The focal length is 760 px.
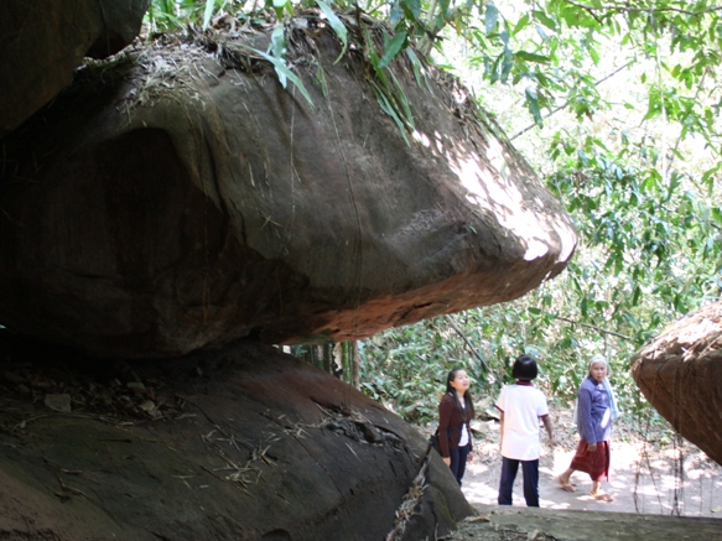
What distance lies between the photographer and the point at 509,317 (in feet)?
29.0

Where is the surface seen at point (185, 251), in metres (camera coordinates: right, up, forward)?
(-0.73, 0.08, 3.15)

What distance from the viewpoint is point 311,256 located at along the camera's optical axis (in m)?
3.51

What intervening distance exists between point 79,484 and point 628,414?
8.93 m

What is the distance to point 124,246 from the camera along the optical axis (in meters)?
3.09

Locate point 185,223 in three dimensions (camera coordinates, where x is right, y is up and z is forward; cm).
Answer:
(-72, 19, 308)

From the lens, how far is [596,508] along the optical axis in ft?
22.9

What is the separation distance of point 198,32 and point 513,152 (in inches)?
102

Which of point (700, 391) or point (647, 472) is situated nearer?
point (700, 391)

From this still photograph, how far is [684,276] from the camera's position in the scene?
8.71 metres

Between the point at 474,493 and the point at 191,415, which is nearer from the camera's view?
the point at 191,415

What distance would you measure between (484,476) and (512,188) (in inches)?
191

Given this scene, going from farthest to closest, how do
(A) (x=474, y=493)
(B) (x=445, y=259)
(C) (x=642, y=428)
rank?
(C) (x=642, y=428)
(A) (x=474, y=493)
(B) (x=445, y=259)

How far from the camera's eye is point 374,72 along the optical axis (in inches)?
164

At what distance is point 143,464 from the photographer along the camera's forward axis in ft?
9.70

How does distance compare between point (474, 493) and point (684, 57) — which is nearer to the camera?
point (474, 493)

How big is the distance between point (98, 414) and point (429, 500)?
196 cm

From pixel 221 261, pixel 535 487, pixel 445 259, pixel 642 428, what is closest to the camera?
pixel 221 261

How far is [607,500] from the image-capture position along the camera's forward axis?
277 inches

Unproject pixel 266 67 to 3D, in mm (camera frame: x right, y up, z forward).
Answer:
(-436, 940, 3516)

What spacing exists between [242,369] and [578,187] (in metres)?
4.60

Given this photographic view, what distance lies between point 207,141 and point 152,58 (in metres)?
0.53

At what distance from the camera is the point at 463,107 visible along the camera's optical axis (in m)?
5.04
